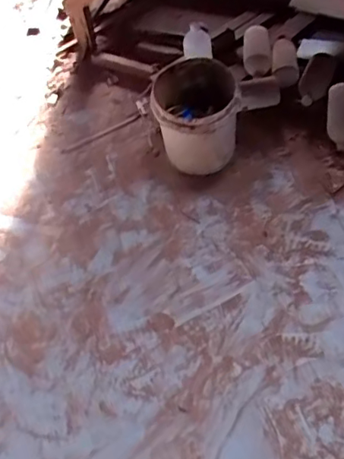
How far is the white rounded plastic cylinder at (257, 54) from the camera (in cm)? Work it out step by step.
Endpoints: (257, 25), (257, 77)
Physical size ≈ 18.4 cm
Apparent size = 77 − 25 = 52 px
Focal length ≈ 540 px
Distance = focal length × physical size ÷ apparent size = 540 × 18.4 ÷ 52 = 191.1 cm
